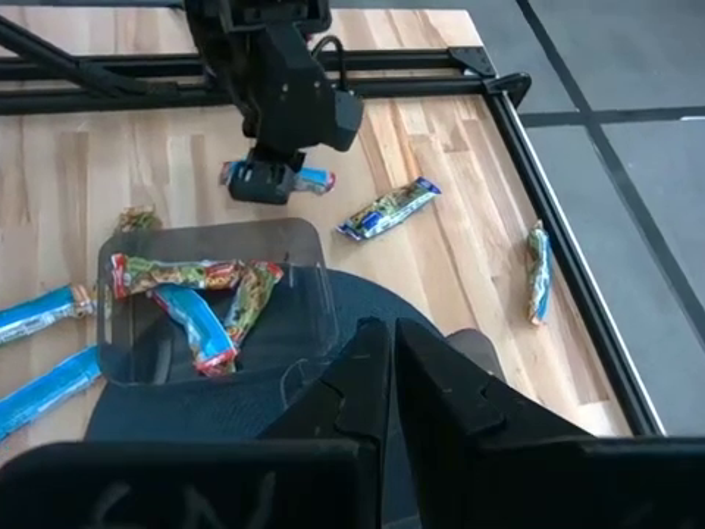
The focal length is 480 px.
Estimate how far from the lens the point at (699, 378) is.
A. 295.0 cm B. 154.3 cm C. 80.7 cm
B. 154.3 cm
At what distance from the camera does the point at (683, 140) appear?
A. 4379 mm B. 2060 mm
B. 2060 mm
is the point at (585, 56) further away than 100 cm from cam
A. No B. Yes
B. Yes
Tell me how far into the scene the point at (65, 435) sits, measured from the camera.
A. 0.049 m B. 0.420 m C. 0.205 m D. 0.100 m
B. 0.420 m
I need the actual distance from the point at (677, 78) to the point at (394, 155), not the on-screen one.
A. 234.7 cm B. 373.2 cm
A. 234.7 cm
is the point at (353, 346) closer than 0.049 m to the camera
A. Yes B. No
B. No
